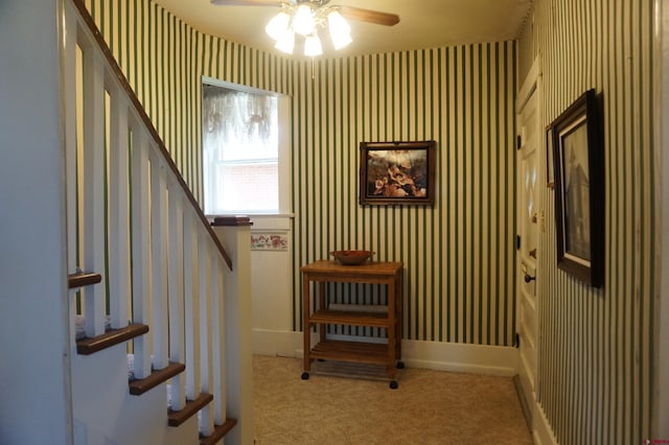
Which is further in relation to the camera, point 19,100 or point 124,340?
point 124,340

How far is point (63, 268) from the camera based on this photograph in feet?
3.61

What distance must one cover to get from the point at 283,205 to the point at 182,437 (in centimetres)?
233

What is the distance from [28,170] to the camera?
1108 millimetres

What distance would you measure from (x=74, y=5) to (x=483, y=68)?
297 cm

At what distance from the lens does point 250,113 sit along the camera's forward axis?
404 centimetres

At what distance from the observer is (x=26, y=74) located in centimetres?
110

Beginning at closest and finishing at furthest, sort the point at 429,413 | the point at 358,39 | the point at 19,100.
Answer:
the point at 19,100
the point at 429,413
the point at 358,39

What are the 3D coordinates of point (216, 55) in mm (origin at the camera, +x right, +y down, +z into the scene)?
(-945, -1339, 3426)

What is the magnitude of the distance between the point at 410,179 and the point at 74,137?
270cm

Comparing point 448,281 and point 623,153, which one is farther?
point 448,281

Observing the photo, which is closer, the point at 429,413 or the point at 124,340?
the point at 124,340

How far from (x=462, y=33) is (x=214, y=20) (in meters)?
1.81

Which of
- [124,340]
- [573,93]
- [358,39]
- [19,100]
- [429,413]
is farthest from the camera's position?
[358,39]

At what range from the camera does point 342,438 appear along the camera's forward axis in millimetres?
2451

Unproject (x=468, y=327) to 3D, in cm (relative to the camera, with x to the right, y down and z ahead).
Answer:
(109, 85, 346)

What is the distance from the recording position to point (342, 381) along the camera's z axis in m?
3.23

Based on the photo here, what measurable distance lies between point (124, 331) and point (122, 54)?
187 cm

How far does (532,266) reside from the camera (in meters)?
2.78

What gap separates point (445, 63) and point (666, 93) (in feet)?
8.74

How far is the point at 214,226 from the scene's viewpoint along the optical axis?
81.6 inches

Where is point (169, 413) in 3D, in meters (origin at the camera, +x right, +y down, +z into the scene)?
(-0.65, 0.75, 1.69)

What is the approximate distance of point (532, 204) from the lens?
280 centimetres
